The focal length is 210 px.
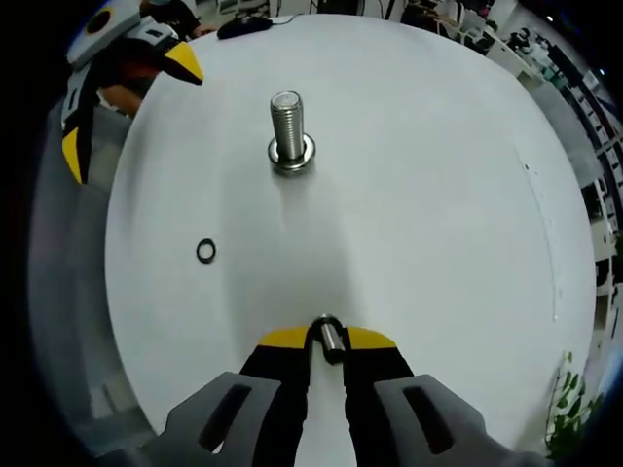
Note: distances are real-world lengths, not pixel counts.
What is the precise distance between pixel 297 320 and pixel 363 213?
0.090 m

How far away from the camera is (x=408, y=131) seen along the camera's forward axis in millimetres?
172

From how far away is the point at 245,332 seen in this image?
5.08 inches

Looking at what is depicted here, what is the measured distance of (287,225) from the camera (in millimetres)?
146

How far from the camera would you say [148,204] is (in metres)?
0.146

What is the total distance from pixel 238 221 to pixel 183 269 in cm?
6.0

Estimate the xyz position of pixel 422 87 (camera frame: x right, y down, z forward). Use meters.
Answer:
(0.139, -0.203, 0.195)

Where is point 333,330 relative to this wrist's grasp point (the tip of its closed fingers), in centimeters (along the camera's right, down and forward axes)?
(0.5, -0.5, -0.7)

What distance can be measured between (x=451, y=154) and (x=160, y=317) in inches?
12.39

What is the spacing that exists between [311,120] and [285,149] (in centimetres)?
6.5

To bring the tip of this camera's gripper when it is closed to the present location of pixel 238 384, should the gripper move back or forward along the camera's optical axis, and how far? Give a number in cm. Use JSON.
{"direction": "back", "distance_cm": 7.4}

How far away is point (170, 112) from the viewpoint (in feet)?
0.563

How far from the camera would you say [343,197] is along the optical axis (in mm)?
153

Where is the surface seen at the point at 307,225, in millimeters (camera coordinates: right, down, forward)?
(-8, -9, 147)

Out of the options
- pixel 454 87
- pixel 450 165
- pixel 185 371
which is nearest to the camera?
pixel 185 371

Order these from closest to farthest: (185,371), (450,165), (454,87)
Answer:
(185,371)
(450,165)
(454,87)

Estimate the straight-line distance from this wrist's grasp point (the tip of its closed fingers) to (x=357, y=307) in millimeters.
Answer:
29

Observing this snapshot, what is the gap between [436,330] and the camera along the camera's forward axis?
13.4cm

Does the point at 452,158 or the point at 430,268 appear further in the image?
the point at 452,158

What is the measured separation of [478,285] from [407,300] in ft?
0.260

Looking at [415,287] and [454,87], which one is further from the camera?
[454,87]

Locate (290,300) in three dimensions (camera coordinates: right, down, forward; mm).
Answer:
(-19, 42, 135)

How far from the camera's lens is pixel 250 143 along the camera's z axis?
0.528 feet

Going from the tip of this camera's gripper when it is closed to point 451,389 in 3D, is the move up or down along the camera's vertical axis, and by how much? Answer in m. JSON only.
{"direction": "down", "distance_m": 0.077}

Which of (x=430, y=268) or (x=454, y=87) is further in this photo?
(x=454, y=87)

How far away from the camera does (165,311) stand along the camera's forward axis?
0.127m

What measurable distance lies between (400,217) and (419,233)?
0.065 ft
